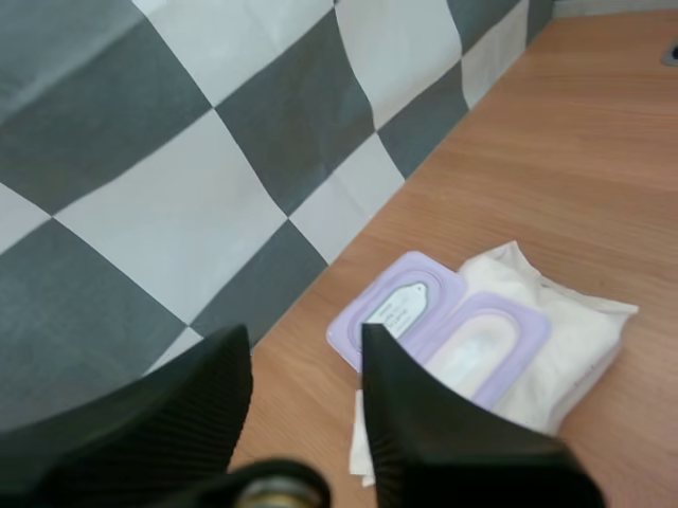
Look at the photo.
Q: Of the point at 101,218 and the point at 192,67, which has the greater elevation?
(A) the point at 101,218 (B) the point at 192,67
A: (B) the point at 192,67
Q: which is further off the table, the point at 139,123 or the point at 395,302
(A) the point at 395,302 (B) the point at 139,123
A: (B) the point at 139,123
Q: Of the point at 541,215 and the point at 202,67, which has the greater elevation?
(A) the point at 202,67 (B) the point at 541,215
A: (A) the point at 202,67
